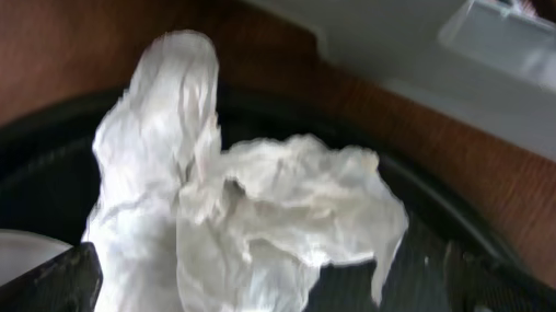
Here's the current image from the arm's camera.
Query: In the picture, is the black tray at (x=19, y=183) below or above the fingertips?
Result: above
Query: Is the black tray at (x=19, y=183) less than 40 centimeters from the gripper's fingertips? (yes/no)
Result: yes
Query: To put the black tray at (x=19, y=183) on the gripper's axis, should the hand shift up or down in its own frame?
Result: down
